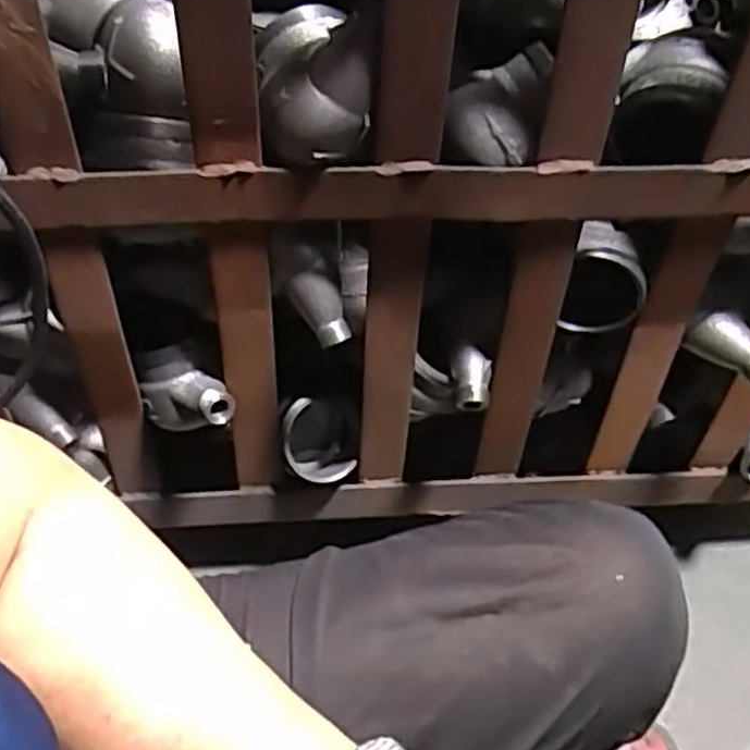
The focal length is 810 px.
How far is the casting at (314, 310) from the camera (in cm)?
57.1
